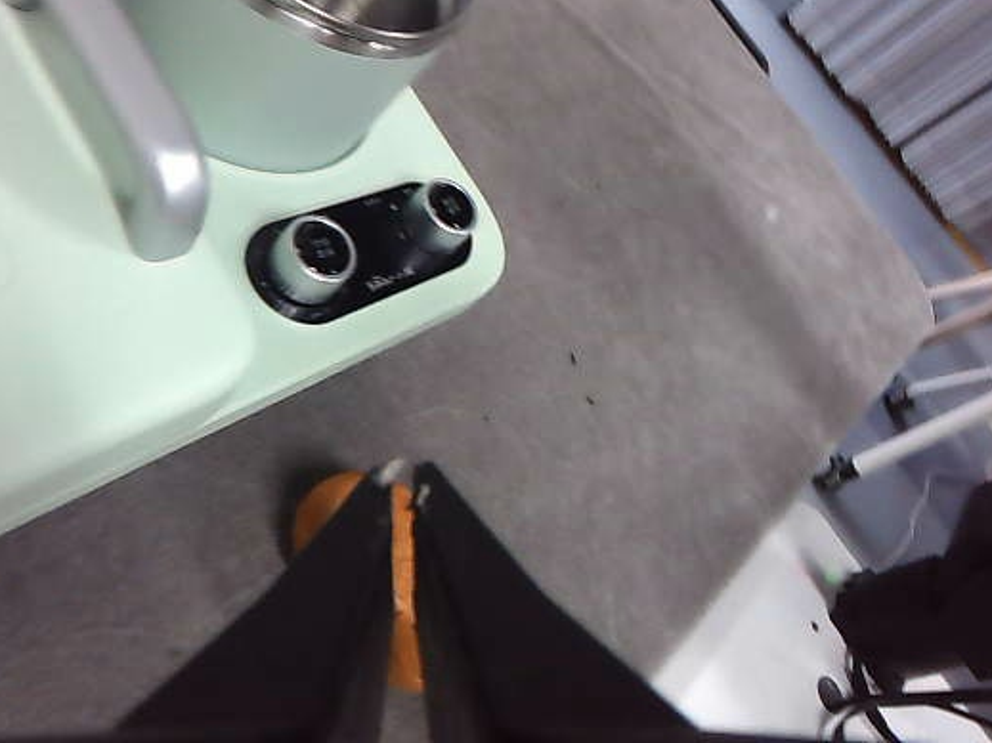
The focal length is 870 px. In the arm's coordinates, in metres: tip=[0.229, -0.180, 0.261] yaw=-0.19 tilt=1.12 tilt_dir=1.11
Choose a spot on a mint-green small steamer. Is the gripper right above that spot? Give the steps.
Mint-green small steamer: at (257, 56)
Where the gripper would land: below the image
Gap right in the image ≈ -0.008 m
Gap up in the image ≈ 0.220 m
Image right, in the arm's axes = (cos(yaw), sin(yaw)) = (cos(-0.19), sin(-0.19)) = (0.982, -0.189)
Image up, in the arm's axes = (-sin(yaw), cos(yaw)) = (0.189, 0.982)
Move = gap right × image right + gap up × image up = -0.008 × (0.982, -0.189) + 0.220 × (0.189, 0.982) = (0.034, 0.218) m
Target = tip + move = (0.229, -0.180) + (0.034, 0.218) = (0.263, 0.038) m
Distance to move = √(0.034² + 0.218²) = 0.221 m
Lined up (within 0.02 m)? 0.221 ≥ 0.02, so no
